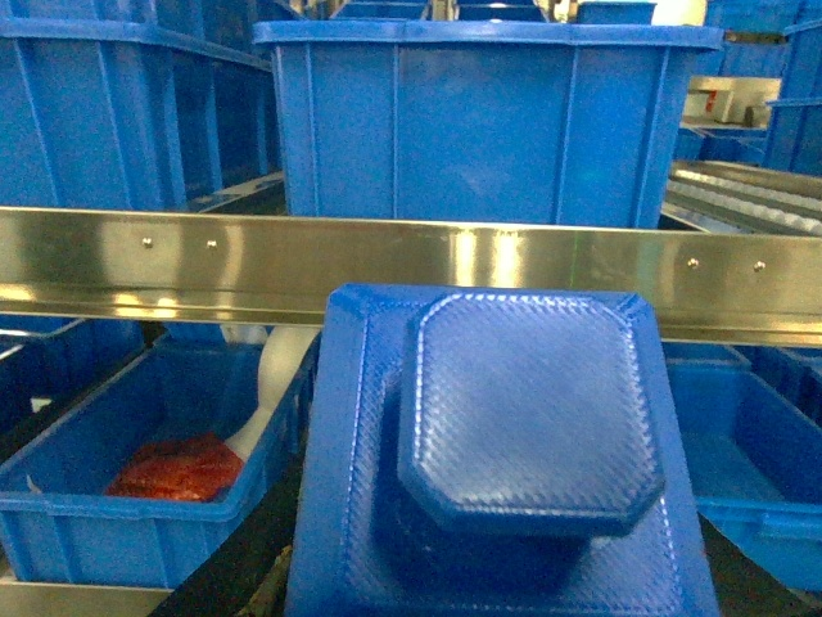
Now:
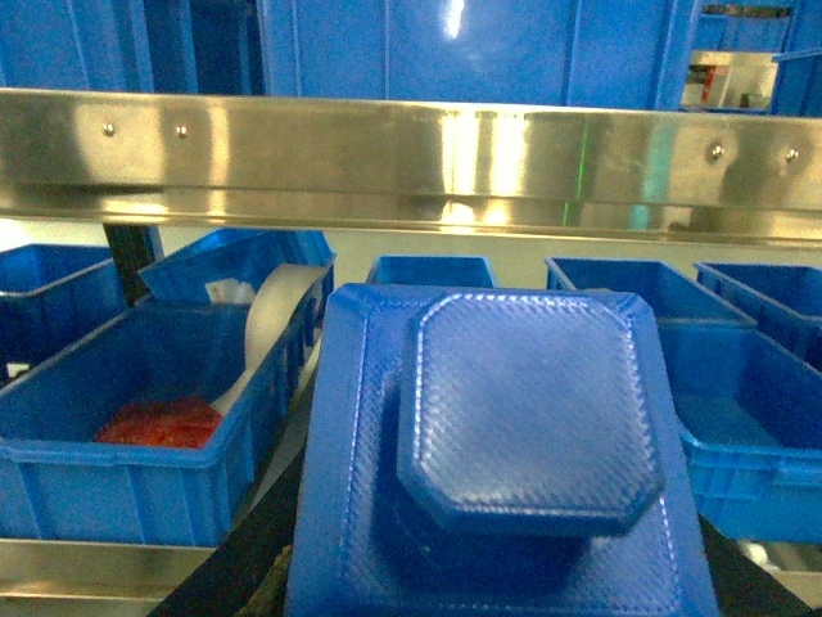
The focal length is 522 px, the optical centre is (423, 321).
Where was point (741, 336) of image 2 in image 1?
[736, 377]
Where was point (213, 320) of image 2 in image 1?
[228, 361]
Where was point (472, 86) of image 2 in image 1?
[471, 204]
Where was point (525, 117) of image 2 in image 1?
[519, 234]
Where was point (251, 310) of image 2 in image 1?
[263, 352]
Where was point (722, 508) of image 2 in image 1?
hidden
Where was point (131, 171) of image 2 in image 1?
[166, 277]
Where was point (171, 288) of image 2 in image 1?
[188, 329]
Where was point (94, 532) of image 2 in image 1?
[120, 578]
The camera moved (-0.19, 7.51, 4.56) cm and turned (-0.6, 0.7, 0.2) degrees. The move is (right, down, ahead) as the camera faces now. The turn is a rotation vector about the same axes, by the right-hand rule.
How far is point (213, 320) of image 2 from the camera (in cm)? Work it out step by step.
Same point in image 1: (228, 361)
Lens distortion: small
With the camera's turn undone = (228, 361) rotated by (0.6, -0.7, -0.2) degrees = (221, 356)
Shift in y = 356 - 320 = 36 px
Pixels from centre = 356 - 321 = 35 px
Depth = (focal length * move down - pixels from centre * move ahead) / shift = (522 * 7.51 - 35 * 4.56) / 36 = (3920.22 - 159.6) / 36 = 3760.62 / 36 = 104.5 cm
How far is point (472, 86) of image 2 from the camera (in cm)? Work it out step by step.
Same point in image 1: (471, 204)
Lens distortion: small
With the camera's turn undone = (471, 204) rotated by (0.6, -0.7, -0.2) degrees = (464, 198)
Shift in y = 198 - 86 = 112 px
Pixels from centre = 198 - 321 = -123 px
Depth = (focal length * move down - pixels from centre * move ahead) / shift = (522 * 7.51 - (-123) * 4.56) / 112 = (3920.22 - (-560.88)) / 112 = 4481.1 / 112 = 40.0 cm
